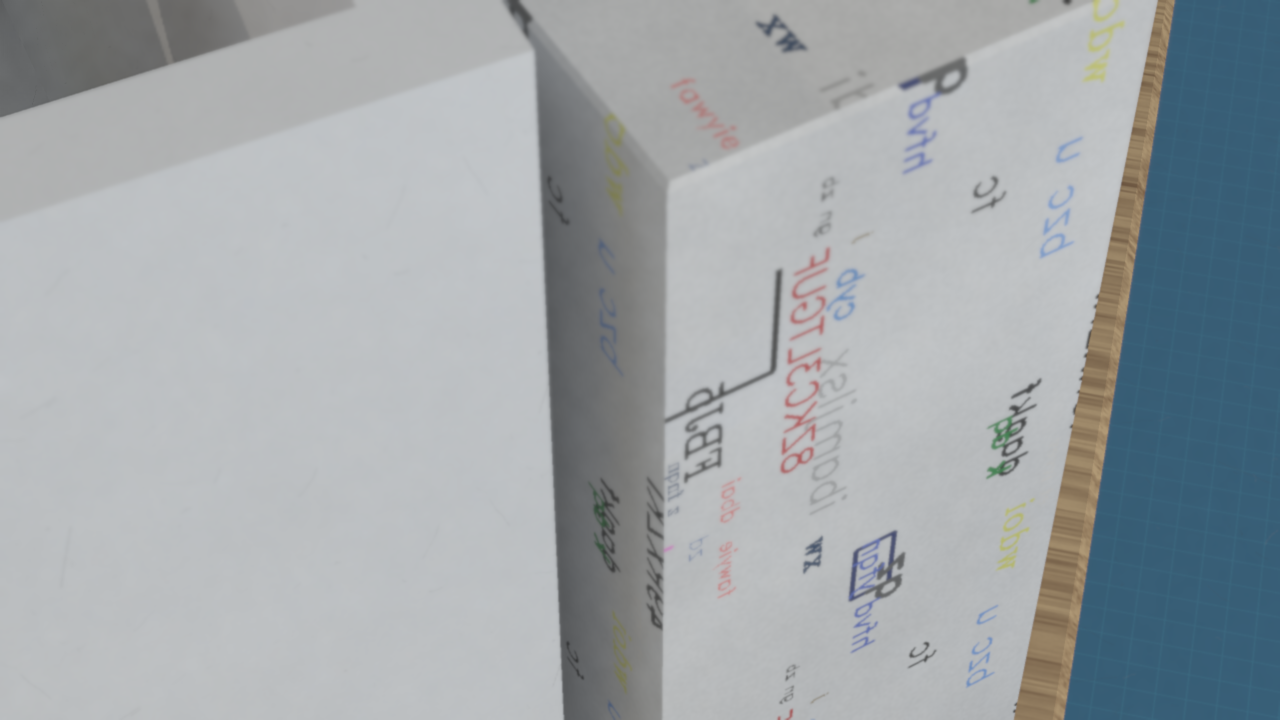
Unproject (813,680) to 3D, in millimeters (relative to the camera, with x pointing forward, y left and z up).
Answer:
(370, -25, -46)

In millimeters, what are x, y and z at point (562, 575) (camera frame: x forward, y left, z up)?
(370, 11, -31)

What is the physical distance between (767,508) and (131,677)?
0.270ft

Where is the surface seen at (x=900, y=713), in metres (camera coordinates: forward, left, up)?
(0.393, -0.040, -0.054)

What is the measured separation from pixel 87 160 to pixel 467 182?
41 mm

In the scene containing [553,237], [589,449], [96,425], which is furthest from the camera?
[589,449]

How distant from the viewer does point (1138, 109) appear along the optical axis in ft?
1.879

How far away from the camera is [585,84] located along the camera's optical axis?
286 millimetres

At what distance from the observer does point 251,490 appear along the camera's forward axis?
0.963 feet

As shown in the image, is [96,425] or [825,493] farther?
[825,493]

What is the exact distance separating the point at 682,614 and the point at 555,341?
0.040 m

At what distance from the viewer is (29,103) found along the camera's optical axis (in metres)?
0.570

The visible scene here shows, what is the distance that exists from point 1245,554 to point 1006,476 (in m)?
0.960

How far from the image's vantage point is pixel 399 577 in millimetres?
318

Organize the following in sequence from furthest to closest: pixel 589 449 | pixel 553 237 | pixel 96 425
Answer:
pixel 589 449 > pixel 553 237 > pixel 96 425

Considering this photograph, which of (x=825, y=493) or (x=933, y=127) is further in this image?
(x=825, y=493)

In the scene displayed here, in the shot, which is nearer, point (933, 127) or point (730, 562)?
point (933, 127)

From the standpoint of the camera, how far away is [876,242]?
30.3cm

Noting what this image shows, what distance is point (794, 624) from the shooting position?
14.01 inches

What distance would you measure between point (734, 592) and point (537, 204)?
0.080m

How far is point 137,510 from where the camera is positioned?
0.942 ft

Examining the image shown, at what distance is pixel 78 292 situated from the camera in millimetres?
259

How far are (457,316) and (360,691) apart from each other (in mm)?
67
